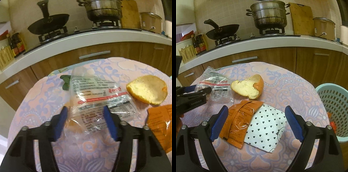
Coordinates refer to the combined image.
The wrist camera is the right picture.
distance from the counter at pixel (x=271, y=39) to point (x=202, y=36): 91.7 centimetres
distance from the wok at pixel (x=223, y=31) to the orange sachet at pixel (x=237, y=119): 61.3 centimetres
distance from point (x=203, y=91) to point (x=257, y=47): 32.6 centimetres
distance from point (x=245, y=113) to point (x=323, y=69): 61.2 centimetres
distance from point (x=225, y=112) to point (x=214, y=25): 54.0 centimetres
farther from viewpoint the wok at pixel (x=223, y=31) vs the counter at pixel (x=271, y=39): The wok
